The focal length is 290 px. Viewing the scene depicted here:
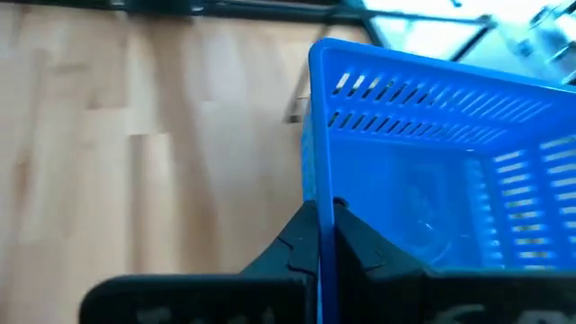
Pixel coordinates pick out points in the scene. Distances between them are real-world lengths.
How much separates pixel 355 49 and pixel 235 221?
23.8 centimetres

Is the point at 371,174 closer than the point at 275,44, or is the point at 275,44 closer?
the point at 371,174

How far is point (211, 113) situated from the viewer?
0.378 m

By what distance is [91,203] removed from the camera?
29.7 cm

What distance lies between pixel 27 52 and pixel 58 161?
16.5 centimetres

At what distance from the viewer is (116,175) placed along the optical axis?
0.317 m

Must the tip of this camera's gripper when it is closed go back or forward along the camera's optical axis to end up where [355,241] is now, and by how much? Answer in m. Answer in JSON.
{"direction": "back", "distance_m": 0.037}

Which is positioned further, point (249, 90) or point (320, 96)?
point (249, 90)

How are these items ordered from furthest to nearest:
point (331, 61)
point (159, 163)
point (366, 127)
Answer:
point (159, 163)
point (366, 127)
point (331, 61)

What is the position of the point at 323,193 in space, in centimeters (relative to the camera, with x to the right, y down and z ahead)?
(1.0, 1.0, 9.3)

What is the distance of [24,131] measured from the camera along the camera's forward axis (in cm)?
31.4

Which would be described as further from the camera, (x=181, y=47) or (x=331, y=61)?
(x=181, y=47)

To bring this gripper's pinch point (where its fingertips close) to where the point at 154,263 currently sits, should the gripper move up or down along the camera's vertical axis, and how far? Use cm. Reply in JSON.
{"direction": "down", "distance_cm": 7.9}

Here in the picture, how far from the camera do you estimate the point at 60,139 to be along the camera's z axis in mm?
320

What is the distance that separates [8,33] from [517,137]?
0.562 metres

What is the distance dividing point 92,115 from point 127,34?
0.469 ft

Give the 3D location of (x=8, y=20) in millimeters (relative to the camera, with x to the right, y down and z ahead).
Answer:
(-366, -184, 373)

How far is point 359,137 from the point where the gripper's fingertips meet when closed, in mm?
103

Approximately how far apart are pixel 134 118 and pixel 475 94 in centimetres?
35.4

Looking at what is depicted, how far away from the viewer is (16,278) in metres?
0.254

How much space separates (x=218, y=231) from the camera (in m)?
0.311

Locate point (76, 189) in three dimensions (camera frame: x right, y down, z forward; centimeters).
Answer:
(-22.5, 2.7, 30.0)

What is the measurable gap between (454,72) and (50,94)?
41.8 centimetres

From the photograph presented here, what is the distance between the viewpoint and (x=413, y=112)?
181 mm

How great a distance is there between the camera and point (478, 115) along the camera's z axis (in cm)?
18.6

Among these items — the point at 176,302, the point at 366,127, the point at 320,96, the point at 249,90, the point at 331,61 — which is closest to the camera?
the point at 176,302

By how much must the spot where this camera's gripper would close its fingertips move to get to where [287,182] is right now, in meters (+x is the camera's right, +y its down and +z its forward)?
(-0.017, 0.005, 0.248)
